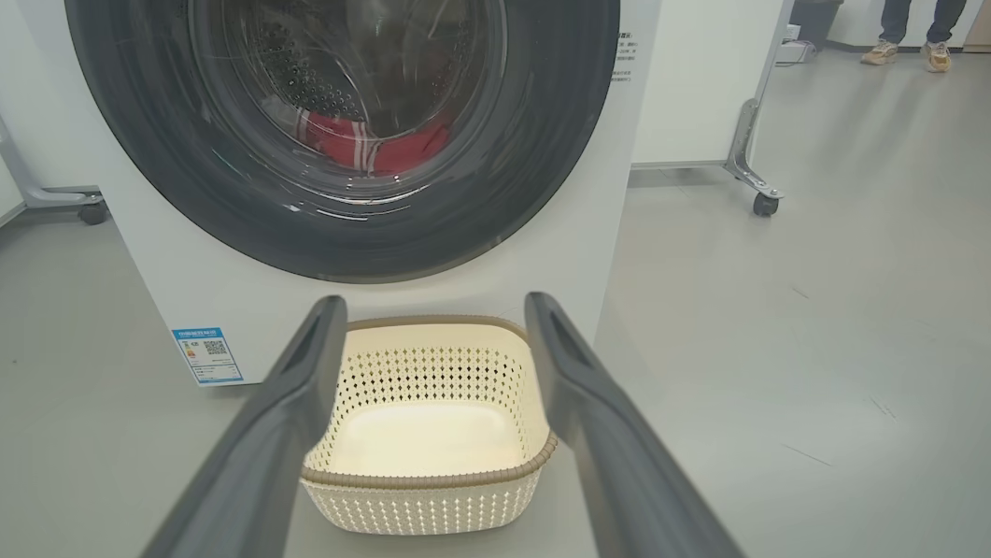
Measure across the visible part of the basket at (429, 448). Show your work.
Physical size ≈ 23.9 cm
Endpoints: (429, 317), (429, 534)
Size in pixels = 534 - 317 = 217 px
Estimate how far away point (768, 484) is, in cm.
53.3
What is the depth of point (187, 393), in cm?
67.3
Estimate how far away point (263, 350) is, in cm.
61.3
